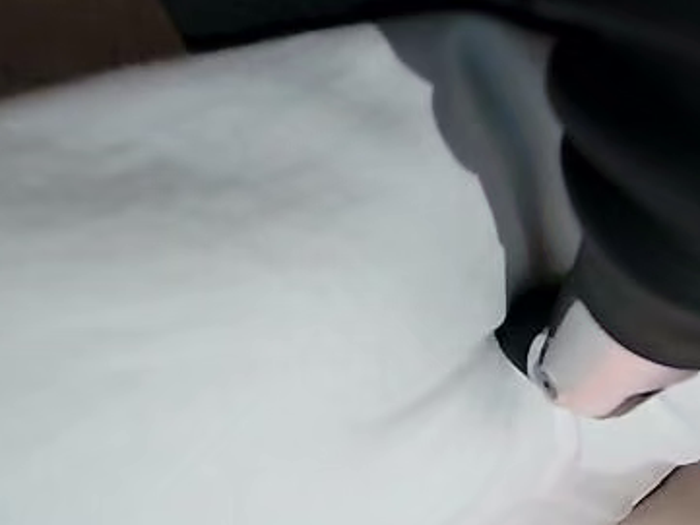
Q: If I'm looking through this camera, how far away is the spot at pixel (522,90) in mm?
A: 98 millimetres.
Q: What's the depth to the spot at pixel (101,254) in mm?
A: About 86 millimetres from the camera.
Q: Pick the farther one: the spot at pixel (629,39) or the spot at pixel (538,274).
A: The spot at pixel (538,274) is further away.
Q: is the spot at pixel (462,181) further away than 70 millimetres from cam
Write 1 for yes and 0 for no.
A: 1
